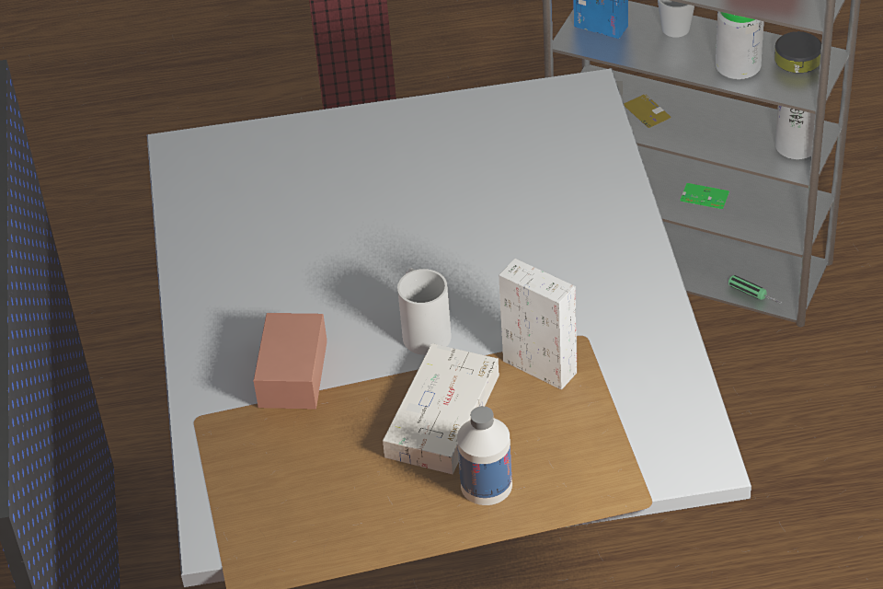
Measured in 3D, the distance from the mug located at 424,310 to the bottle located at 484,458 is 0.3 m.
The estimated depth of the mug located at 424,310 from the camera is 2.9 m.
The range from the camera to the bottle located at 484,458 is 2.7 m.
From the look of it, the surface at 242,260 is 3.1 m from the camera.
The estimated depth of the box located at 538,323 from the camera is 2.8 m.
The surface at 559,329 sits 2.8 m from the camera.
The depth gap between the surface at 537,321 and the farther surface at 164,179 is 0.4 m.
